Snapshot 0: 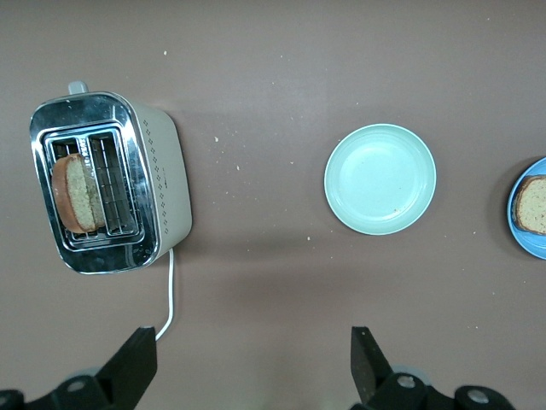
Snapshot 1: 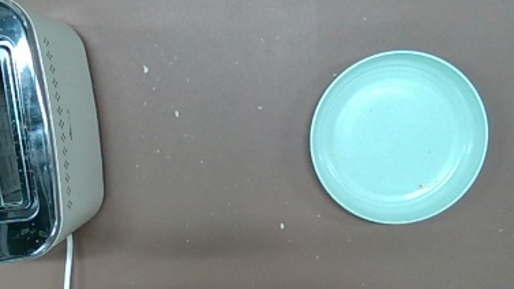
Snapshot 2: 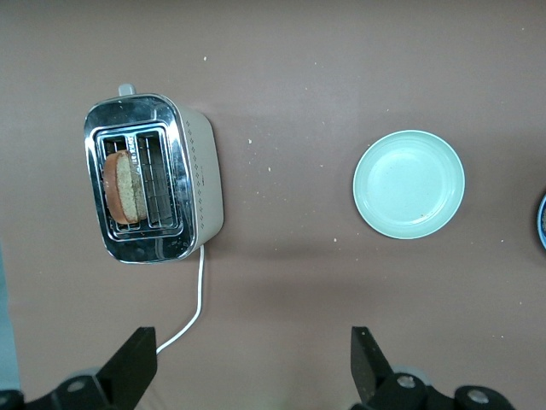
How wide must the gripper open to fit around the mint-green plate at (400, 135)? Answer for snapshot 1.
19.9 cm
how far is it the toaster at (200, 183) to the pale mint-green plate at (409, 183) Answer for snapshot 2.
37.8 cm
